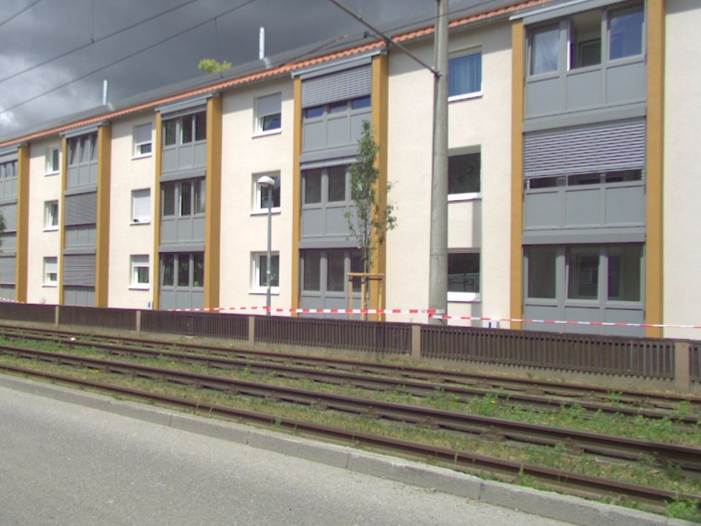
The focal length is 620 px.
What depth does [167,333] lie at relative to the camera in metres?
15.1

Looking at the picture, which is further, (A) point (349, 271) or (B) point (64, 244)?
(B) point (64, 244)

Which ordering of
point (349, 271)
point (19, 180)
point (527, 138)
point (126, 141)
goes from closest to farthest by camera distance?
point (527, 138) → point (349, 271) → point (126, 141) → point (19, 180)

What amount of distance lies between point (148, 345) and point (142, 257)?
10910 millimetres

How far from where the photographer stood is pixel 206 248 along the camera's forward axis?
21.3 m

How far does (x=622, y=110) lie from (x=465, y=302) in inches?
222

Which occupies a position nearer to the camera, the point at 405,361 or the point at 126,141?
the point at 405,361

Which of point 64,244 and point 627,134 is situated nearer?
point 627,134

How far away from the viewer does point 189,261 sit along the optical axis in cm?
2192

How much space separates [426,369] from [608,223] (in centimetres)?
630

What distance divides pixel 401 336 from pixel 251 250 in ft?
33.6

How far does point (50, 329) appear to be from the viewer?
58.7 feet

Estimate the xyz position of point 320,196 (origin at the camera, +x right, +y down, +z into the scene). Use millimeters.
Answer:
(-955, -1975, 18885)

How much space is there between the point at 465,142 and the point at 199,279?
1178 centimetres

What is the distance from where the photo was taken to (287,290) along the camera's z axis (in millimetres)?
20040

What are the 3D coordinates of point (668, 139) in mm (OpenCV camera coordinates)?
(6763, -2613, 14703)

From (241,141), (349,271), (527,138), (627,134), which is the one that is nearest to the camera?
(627,134)

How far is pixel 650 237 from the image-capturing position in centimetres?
1435

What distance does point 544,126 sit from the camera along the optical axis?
15468 mm

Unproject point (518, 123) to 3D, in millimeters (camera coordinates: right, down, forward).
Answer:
(3966, -3309, 15815)

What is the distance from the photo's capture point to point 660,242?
1435cm

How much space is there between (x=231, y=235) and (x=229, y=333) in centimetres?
799

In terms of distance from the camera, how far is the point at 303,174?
19.4 meters
